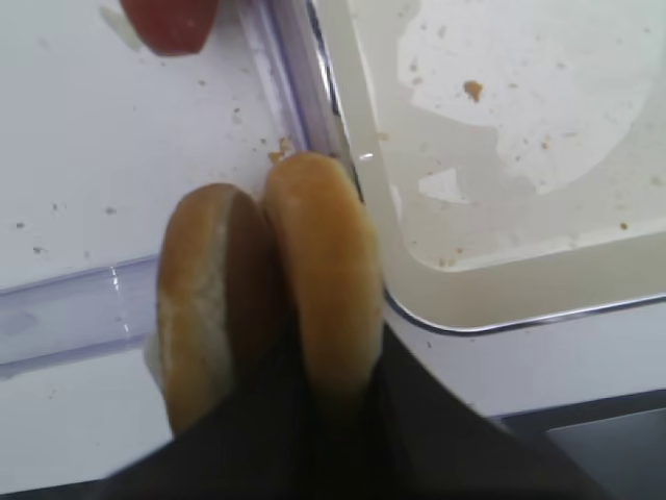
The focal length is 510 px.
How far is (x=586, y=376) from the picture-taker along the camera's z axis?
0.200 m

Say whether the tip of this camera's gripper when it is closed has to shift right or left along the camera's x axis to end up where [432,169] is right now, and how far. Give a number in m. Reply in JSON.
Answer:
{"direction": "right", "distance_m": 0.031}

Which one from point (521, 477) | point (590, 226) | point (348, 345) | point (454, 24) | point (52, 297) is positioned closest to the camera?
point (521, 477)

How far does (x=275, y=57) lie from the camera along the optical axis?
15.9cm

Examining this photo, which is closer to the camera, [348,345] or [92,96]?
[348,345]

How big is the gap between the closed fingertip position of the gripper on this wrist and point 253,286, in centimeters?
2.5

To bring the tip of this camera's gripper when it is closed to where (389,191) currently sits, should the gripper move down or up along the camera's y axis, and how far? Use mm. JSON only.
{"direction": "up", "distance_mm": 40}

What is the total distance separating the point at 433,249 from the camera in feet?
0.586

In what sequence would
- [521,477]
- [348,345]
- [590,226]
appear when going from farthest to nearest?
[590,226] → [348,345] → [521,477]

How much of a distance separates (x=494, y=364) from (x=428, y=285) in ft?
0.167

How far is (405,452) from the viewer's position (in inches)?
2.41

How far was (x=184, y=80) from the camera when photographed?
0.163 m

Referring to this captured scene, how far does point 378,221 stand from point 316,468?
95 mm

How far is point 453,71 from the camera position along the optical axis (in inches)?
6.16

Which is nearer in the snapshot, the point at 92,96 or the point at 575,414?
the point at 92,96

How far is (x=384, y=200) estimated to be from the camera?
172mm

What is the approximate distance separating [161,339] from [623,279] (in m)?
0.140

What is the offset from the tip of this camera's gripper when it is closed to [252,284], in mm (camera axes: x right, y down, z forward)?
(-21, -14, 4)

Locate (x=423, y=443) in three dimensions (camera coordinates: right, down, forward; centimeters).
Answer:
(1.1, 2.7, 6.4)

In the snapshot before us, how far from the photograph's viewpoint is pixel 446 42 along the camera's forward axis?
0.503ft

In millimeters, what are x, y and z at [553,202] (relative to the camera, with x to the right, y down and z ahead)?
(73, -8, 171)

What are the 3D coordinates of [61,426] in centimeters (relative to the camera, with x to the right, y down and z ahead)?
(-11.5, 8.5, 21.8)

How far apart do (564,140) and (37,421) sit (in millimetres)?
233

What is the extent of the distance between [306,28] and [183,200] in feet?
0.222

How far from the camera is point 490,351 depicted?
0.198 meters

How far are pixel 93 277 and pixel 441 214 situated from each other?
12.9cm

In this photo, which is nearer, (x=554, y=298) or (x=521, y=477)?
(x=521, y=477)
